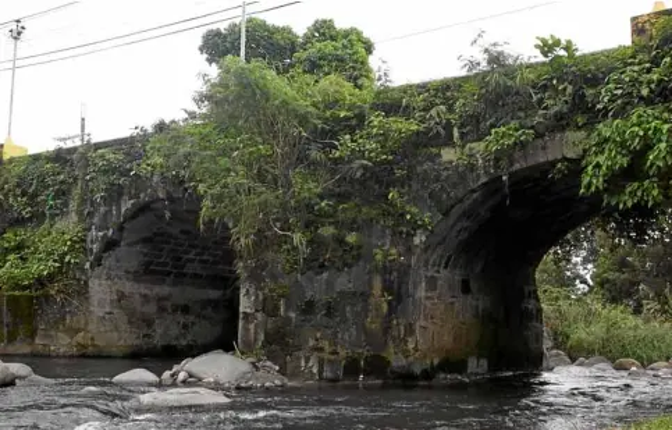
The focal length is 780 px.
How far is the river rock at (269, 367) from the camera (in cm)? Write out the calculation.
Opposite edges: (256, 363), (279, 369)
Actual size ≈ 33.6 cm
Size in the image = √((279 − 256)² + (369 − 363)²) = 24 px
Distance = focal length × actual size ÷ size in the image = 780 × 33.6 ÷ 24 = 1092.0 cm
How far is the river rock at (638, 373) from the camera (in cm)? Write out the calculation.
Opposite edges: (628, 372), (649, 374)
Actual size ≈ 39.8 cm
Size in the image = √((649 − 628)² + (374 − 372)²) = 21 px
Distance = focal length × actual size ÷ size in the image = 780 × 39.8 ÷ 21 = 1478.3 cm
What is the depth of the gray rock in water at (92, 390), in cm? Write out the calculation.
Opposite edges: (82, 389), (103, 390)
Actual size ≈ 26.6 cm
Size in the image = √((103 − 82)² + (390 − 389)²) = 21 px
Distance = focal length × actual size ÷ size in the image = 780 × 26.6 ÷ 21 = 988.0 cm
